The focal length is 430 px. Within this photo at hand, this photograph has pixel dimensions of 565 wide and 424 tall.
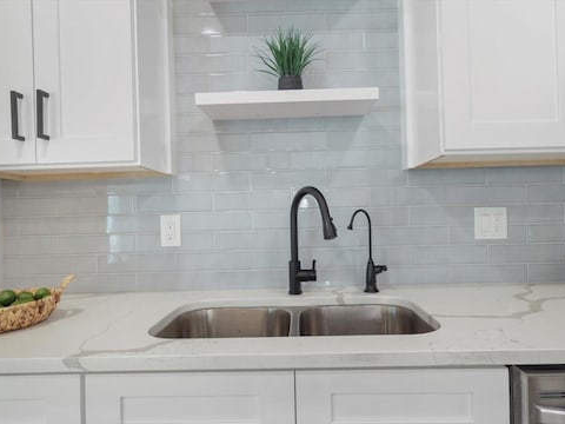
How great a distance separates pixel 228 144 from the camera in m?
1.68

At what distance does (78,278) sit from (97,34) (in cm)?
91

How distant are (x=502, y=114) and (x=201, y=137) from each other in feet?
3.47

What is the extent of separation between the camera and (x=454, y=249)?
1.63 metres

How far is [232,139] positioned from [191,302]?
24.9 inches

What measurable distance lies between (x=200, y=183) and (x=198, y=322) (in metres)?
0.53

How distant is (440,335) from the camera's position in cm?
104

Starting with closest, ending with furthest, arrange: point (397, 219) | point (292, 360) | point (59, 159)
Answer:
1. point (292, 360)
2. point (59, 159)
3. point (397, 219)

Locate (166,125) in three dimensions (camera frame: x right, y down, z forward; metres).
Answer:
(-0.43, -0.32, 1.61)

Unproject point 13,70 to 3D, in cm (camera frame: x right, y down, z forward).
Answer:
(-82, -43, 134)

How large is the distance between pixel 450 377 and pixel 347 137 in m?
0.97

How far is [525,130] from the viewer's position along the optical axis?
1270 millimetres

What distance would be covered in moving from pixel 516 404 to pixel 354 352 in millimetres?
375

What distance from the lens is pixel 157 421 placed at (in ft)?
3.21

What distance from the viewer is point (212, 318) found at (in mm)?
1532

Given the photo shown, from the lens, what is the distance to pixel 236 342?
3.39 feet

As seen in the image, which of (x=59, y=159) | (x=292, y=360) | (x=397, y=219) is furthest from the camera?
(x=397, y=219)

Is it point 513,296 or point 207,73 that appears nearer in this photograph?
point 513,296

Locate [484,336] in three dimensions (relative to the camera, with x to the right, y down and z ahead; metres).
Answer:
(0.48, 0.30, 1.01)

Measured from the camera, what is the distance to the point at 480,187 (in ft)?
5.33

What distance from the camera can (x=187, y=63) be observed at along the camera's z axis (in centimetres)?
168

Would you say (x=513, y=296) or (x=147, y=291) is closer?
(x=513, y=296)

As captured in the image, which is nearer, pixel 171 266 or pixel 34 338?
pixel 34 338
